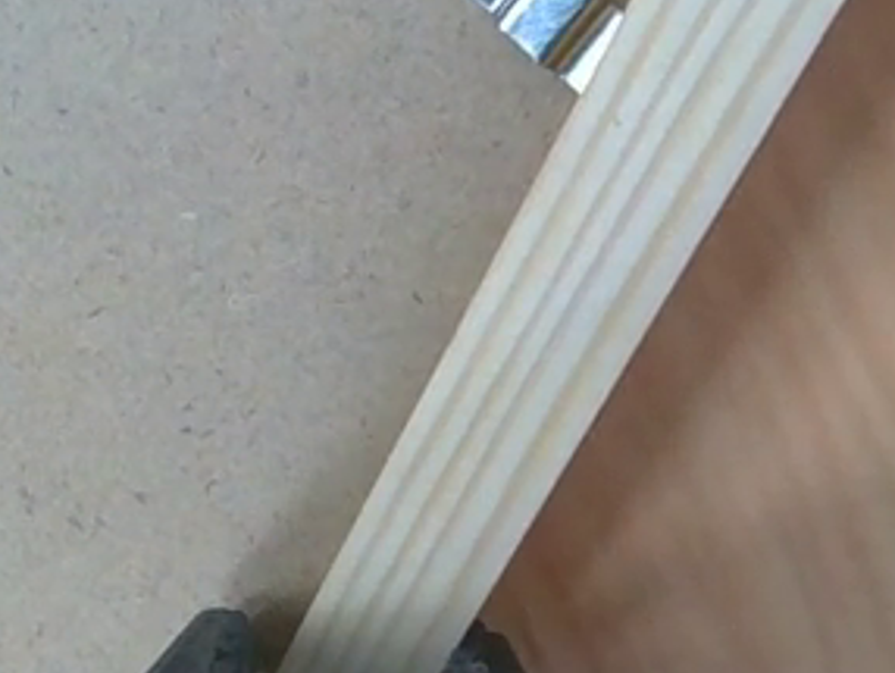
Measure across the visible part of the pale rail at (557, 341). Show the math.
True size ~ 1.5 cm
Edge pixels: (477, 294), (617, 377)
Apparent size = sqrt((617 - 477)**2 + (377 - 294)**2) = 163 px
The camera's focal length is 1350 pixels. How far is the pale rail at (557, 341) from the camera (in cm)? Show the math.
Depth = focal length * true size / apparent size = 1350 * 1.5 / 163 = 12.4 cm
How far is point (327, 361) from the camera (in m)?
0.14
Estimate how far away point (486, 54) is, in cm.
12.5
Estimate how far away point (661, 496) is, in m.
0.14
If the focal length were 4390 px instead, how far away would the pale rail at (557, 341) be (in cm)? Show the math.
Depth = focal length * true size / apparent size = 4390 * 1.5 / 163 = 40.4 cm
